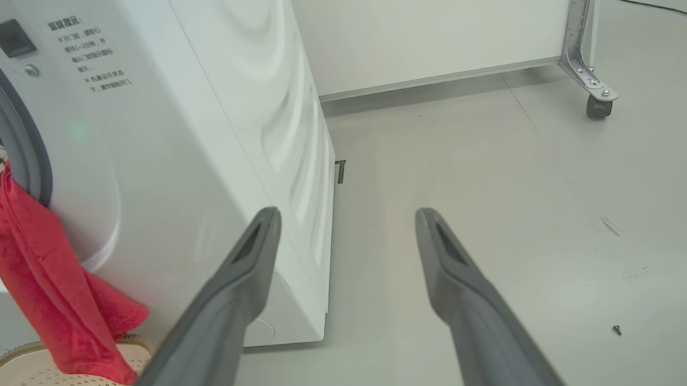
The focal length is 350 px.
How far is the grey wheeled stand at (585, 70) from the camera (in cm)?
73.6
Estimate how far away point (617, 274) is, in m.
0.467
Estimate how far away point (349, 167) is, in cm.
75.9
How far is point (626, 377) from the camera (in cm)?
37.9
